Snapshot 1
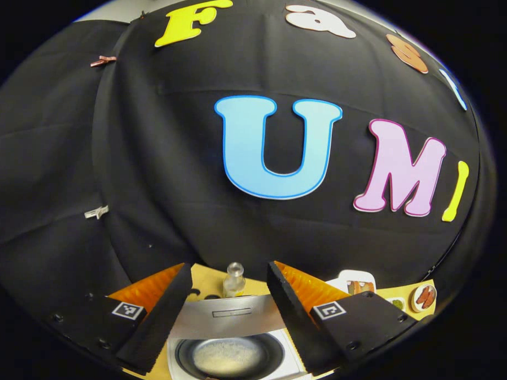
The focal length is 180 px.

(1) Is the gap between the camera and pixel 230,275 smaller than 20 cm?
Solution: no
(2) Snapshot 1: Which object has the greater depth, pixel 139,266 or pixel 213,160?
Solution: pixel 139,266
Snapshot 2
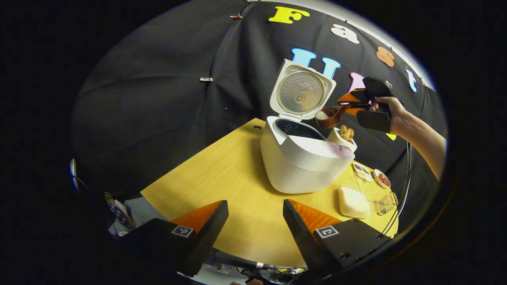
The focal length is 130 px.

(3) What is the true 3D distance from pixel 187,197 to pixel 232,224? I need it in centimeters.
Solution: 12.6
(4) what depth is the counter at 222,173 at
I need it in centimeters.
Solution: 34.8
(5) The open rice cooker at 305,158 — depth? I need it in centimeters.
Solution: 24.2
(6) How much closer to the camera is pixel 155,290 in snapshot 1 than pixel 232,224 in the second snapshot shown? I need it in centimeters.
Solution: 13.5
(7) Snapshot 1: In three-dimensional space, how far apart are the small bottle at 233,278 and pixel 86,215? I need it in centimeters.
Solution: 58.4
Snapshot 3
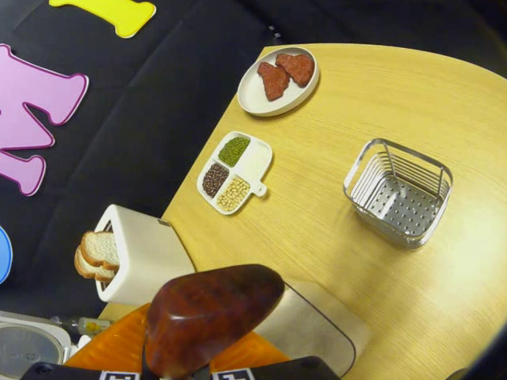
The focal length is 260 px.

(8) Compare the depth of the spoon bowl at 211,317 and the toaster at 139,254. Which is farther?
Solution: toaster
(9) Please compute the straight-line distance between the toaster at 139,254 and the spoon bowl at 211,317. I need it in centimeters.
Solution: 35.4
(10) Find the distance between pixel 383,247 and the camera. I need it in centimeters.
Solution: 28.8
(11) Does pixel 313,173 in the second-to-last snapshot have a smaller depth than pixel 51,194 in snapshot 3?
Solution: yes
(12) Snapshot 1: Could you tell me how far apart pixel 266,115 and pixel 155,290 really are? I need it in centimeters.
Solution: 44.8
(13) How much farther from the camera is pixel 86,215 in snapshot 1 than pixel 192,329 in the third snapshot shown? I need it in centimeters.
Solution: 35.7
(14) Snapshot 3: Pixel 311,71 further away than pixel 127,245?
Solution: yes
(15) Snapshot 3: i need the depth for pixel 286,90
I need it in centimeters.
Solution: 49.4
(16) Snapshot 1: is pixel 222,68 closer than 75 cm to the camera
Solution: yes
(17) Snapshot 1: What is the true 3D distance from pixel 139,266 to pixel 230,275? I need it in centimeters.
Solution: 49.8
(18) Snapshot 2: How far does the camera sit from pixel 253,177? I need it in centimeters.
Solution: 37.0
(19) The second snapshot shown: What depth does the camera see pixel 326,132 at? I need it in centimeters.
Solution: 74.8
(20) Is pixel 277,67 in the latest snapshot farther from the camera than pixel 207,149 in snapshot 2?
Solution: yes
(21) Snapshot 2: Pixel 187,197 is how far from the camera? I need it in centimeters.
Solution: 24.7
